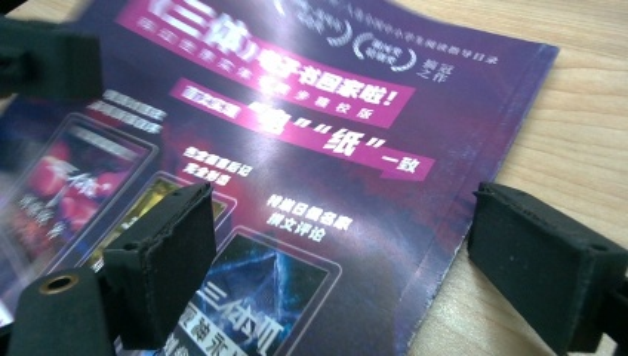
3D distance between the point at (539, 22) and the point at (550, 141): 3 inches
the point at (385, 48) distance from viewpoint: 6 inches
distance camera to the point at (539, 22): 6 inches
